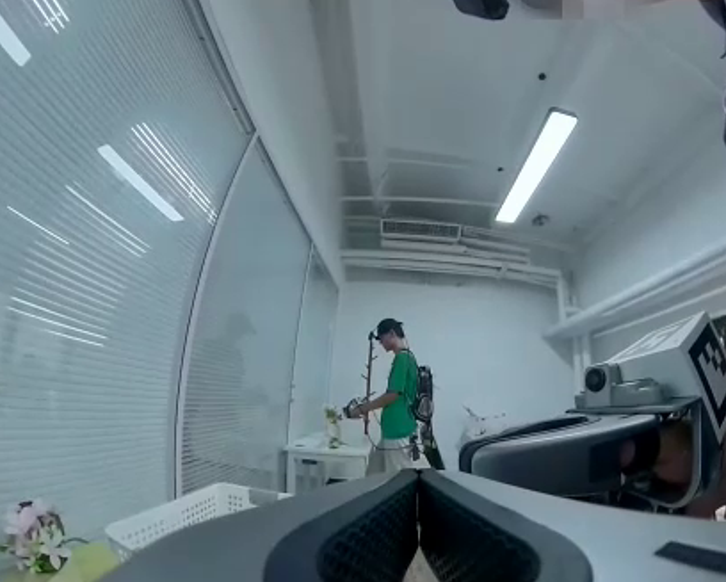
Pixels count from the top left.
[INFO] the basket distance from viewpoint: 0.4 metres.
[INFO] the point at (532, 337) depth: 3.0 metres.
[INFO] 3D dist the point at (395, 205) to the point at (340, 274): 1.1 metres.
